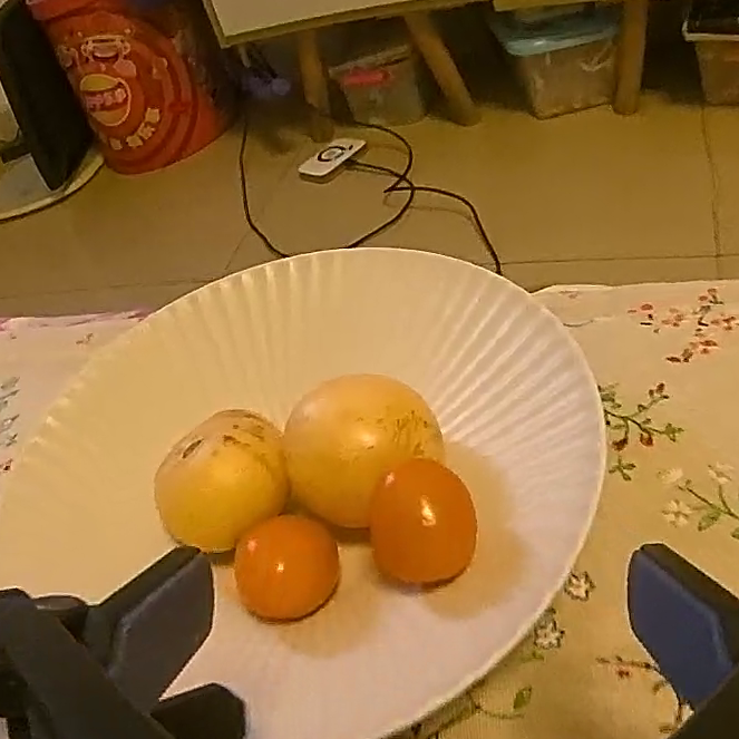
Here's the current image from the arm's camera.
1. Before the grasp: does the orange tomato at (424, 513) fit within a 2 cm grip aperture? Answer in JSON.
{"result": false}
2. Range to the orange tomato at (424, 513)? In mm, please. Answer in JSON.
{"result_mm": 227}
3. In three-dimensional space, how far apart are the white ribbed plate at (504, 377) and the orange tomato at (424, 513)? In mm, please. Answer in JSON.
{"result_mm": 69}
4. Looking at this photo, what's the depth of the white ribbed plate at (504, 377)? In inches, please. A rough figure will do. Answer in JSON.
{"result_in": 11}
